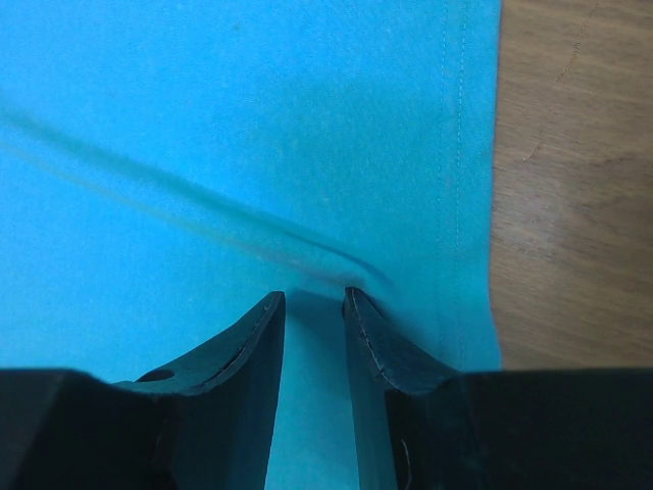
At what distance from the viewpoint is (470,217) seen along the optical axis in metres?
0.136

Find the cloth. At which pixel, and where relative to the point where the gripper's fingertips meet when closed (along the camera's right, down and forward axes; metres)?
(204, 153), offset (-0.043, -0.056, 0.006)

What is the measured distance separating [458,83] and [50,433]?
138 mm

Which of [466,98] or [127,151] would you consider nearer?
[466,98]

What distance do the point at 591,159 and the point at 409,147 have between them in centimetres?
5.7

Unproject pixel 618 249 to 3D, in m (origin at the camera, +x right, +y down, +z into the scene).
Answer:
(0.094, 0.001, 0.129)

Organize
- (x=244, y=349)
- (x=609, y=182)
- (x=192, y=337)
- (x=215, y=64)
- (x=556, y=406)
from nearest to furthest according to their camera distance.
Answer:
1. (x=556, y=406)
2. (x=244, y=349)
3. (x=609, y=182)
4. (x=215, y=64)
5. (x=192, y=337)

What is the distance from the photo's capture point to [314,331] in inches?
6.16

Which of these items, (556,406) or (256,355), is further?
(256,355)

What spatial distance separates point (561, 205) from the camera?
13.0 cm

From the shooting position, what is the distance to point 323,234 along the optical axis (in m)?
0.149

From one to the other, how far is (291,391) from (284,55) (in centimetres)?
12.8

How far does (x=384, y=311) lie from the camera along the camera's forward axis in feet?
0.489

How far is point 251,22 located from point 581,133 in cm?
11.8

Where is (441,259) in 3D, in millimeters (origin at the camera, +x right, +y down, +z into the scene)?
(39, 4, 139)

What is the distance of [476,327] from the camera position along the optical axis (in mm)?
141

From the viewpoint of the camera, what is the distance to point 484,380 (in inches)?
1.31

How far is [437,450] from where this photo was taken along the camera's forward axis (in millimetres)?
40
